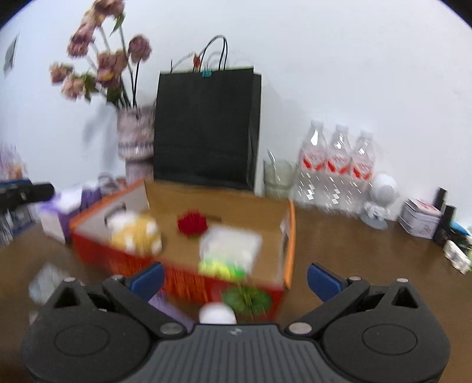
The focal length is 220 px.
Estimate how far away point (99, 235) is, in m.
0.34
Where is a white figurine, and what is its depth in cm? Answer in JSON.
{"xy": [380, 200], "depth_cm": 46.0}
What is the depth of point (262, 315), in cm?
23.5
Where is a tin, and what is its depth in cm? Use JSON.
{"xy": [420, 218], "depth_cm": 42.7}
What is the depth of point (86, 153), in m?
0.75
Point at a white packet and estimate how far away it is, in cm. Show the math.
Position in the image: (232, 244)
Opposite edges: (199, 247), (256, 260)
Size in the image = sqrt((256 - 199)^2 + (260 - 247)^2) = 58 px
Actual size ≈ 8.5 cm
Distance from the camera = focal length * actual size / size in the image = 220 * 8.5 / 58 = 32.2 cm
